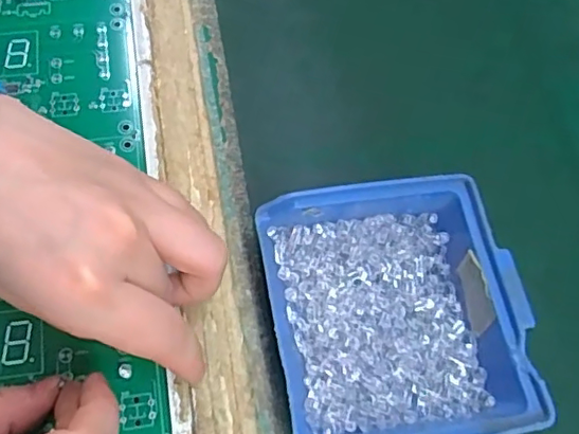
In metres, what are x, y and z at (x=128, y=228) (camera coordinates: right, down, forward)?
(-0.056, 0.004, 0.203)

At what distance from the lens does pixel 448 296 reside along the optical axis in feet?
0.956

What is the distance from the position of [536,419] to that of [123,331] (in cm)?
15.6

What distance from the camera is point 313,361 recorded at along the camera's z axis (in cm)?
26.6

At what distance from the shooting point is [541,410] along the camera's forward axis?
0.250 metres

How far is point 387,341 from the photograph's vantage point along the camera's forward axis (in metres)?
0.282

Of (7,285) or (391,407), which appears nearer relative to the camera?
(7,285)

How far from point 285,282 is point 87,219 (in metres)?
0.101

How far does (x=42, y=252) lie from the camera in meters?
0.192

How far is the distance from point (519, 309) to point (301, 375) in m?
0.090

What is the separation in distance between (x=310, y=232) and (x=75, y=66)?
0.161 meters

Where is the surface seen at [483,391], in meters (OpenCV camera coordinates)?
(0.078, 0.070, 0.277)

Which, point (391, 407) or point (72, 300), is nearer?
point (72, 300)

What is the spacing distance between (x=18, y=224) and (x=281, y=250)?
0.118 m

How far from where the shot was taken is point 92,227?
0.197m

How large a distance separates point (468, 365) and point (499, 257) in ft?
0.165

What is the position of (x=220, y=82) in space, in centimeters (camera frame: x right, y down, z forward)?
(-3.8, -7.3, 31.4)

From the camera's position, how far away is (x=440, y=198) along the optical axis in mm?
279

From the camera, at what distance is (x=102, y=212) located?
0.201 metres

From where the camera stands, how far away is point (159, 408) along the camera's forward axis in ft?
0.897
